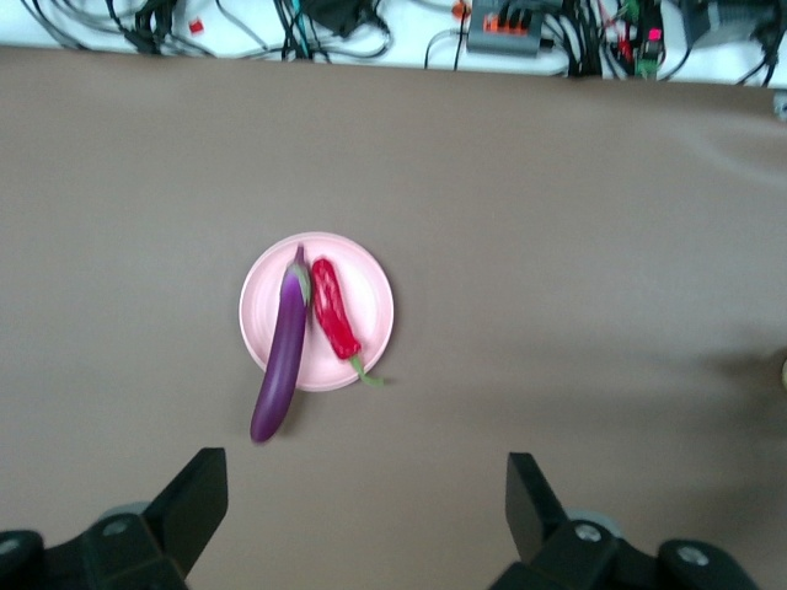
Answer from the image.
how far is the purple eggplant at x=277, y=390 off the gripper centerline, left or right? Use centimeters. Answer in JSON. Positive means right. -> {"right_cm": -13.5}
How far is it, along the gripper's heading, from the fingertips to the purple eggplant? Use centimeters. Answer in JSON. -> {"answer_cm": 40.2}
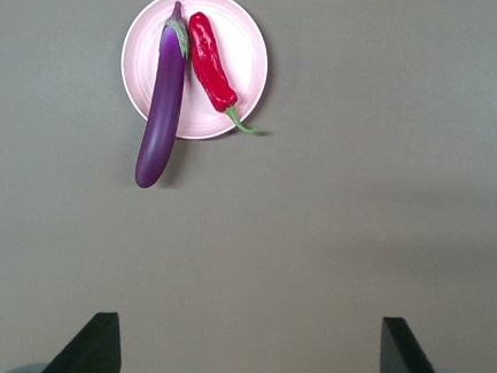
how far is the purple eggplant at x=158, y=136 off the gripper centerline, left or right? Use centimeters. Answer in JSON. Positive means right. -> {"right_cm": -14.4}
How far is it, along the gripper's heading, from the fingertips to the purple eggplant? Use centimeters. Answer in JSON. -> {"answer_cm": 41.3}
